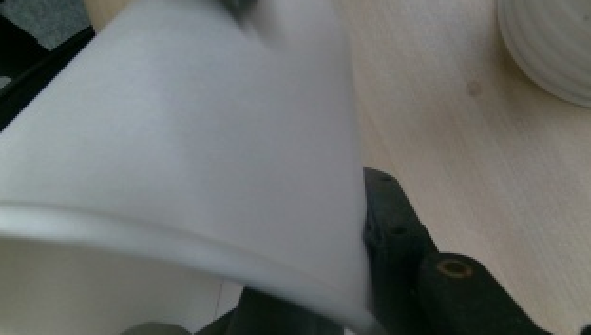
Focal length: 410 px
(1) the depth at the spot at column 305, row 267?
Solution: Maybe 6.7 centimeters.
(2) Distance from camera to the spot at column 274, row 96: does it exceed 3.5 centimeters? Write 1 for yes and 0 for no.
Solution: 1
(3) In the actual world, the spot at column 274, row 96 is how far from the spot at column 221, row 115?
Solution: Roughly 1.3 centimeters.
(4) If I'm looking through this camera, how far away is the spot at column 221, row 115?
Solution: Maybe 7.2 centimeters.
(5) Tell me which of the spot at column 379, row 65 and the spot at column 394, row 324 sits nearer to the lens.
Solution: Going with the spot at column 394, row 324.
(6) Estimate how far from the lens the spot at column 238, row 177 is.
Solution: Somewhere near 6.8 centimeters.
(7) Estimate depth: the spot at column 491, row 297.
Solution: I'd estimate 6.3 centimeters.
